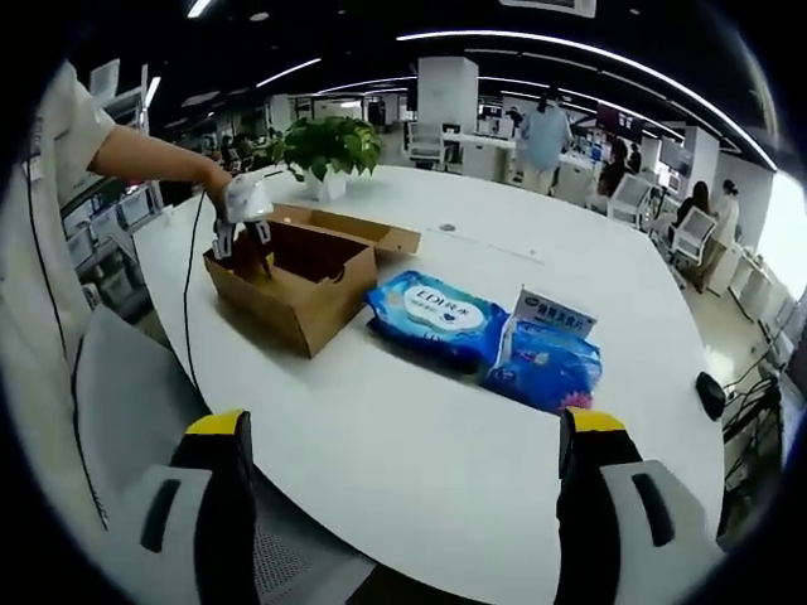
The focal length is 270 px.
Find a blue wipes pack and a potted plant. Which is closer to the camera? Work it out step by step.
Blue wipes pack: at (424, 314), depth ≈ 32.6 cm
Potted plant: at (323, 150), depth ≈ 67.7 cm
Comparison: 32.6 < 67.7
Closer: blue wipes pack
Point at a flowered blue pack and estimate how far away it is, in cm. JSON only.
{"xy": [547, 368], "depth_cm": 25.0}
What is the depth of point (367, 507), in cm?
18.7
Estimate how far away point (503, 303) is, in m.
0.409
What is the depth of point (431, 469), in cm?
21.8
